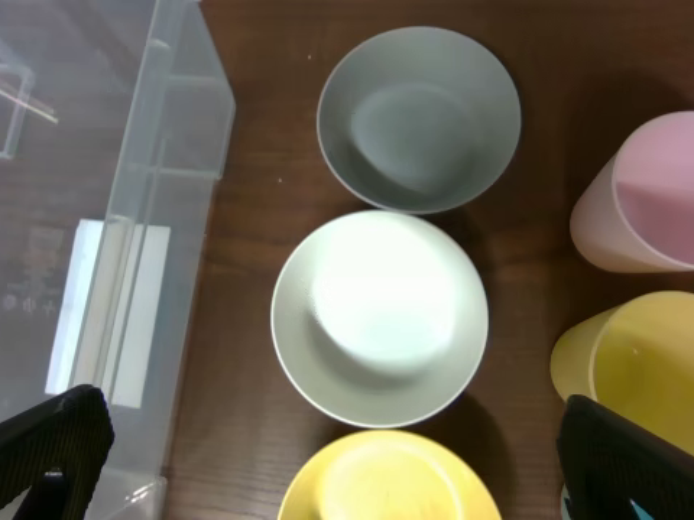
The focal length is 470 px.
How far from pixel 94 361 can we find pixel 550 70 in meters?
0.327

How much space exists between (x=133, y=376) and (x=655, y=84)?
379 mm

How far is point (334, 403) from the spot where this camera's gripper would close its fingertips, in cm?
17.2

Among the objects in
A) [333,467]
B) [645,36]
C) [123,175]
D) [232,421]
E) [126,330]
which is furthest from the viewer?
[645,36]

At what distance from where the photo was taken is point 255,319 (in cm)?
31.1

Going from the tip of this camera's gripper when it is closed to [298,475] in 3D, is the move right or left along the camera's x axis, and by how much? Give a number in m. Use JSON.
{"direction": "left", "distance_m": 0.022}

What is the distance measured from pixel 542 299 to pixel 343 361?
0.431 ft

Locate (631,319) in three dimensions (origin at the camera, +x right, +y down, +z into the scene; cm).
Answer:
(15.3, 3.2, 25.8)

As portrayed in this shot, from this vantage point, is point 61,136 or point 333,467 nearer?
point 333,467

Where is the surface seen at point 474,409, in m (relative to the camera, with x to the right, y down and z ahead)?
(0.078, 0.092, 0.291)

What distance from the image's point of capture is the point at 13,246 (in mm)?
331

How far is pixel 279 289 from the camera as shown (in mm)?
268

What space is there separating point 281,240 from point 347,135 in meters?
0.084

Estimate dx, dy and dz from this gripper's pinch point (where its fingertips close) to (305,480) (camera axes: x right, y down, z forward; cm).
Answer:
(-1.9, 8.7, 16.2)

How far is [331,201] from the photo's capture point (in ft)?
1.055

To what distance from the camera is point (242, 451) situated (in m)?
0.297

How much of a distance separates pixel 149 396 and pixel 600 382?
10.82 inches

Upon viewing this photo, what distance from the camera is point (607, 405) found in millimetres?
283

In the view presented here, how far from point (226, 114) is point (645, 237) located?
0.284 meters

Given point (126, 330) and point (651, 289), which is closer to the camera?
point (126, 330)

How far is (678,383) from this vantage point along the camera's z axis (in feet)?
0.837

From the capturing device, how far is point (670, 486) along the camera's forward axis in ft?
0.214

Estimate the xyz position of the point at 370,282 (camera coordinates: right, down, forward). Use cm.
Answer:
(1.5, 1.4, 30.5)

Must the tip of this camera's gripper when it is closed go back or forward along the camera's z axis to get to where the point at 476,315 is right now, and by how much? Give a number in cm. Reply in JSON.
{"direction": "forward", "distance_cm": 16.8}

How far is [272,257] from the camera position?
0.318 m

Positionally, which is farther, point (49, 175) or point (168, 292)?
point (49, 175)

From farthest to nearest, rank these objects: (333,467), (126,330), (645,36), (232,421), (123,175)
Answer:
(645,36), (232,421), (333,467), (126,330), (123,175)
